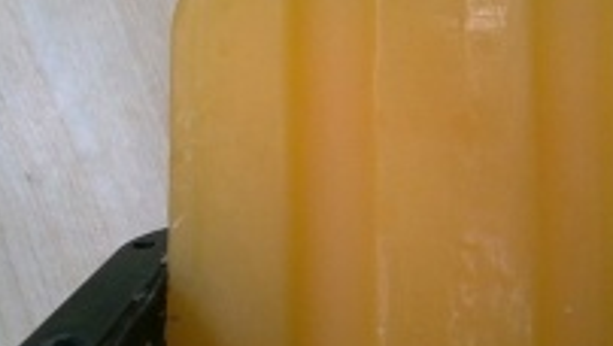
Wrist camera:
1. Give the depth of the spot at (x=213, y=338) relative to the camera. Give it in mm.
77 mm from the camera.
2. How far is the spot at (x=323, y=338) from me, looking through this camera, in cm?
About 7.5 cm.
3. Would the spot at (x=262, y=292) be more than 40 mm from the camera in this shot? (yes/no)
yes
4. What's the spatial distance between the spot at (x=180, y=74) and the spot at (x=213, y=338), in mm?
They're about 31 mm apart.
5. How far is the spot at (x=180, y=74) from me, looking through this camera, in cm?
Depth: 8.0 cm.
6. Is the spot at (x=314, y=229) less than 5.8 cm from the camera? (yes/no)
no
